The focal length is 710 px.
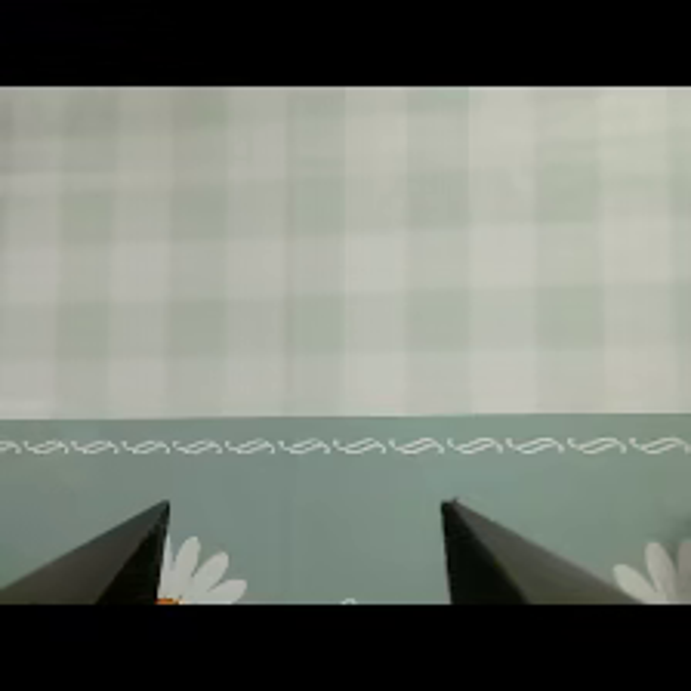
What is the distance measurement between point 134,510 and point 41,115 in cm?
29.7

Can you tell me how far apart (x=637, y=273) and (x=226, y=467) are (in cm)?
28.7

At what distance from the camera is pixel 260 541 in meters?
0.458

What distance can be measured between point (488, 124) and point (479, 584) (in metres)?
0.377

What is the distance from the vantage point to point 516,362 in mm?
445

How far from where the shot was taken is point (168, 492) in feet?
1.553

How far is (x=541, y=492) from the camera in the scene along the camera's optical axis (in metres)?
0.431

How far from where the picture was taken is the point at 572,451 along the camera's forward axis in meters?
0.431

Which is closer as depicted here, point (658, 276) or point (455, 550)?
point (455, 550)

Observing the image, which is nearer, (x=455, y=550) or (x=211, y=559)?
(x=455, y=550)

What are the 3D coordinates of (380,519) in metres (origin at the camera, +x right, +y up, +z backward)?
(0.051, -0.086, -0.446)

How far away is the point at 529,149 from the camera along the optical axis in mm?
459

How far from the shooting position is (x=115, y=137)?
51.0 cm

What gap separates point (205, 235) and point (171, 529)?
0.201 m

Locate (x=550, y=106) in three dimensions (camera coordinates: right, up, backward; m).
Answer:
(0.162, 0.180, -0.459)

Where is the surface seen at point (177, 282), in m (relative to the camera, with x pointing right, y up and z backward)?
(-0.085, 0.071, -0.490)

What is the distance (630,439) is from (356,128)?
0.267 metres

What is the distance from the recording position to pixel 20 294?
51.0 cm

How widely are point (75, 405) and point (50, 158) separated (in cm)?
18.3

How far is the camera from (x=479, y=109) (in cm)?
46.7

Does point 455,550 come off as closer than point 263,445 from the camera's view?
Yes
